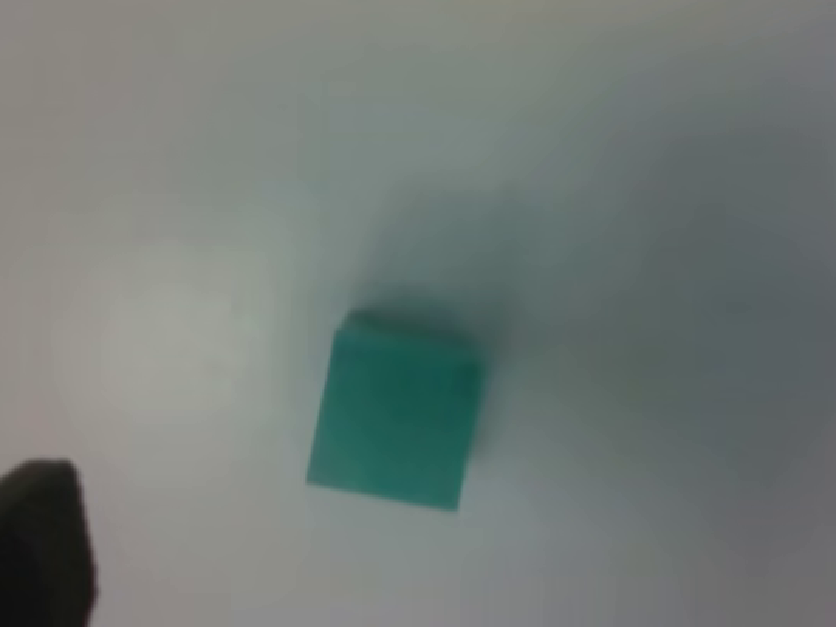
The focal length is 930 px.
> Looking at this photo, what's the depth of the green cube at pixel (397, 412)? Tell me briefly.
The green cube at pixel (397, 412) appears at a camera distance of 23.7cm.
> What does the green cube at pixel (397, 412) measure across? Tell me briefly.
The green cube at pixel (397, 412) has a width of 4.0cm.
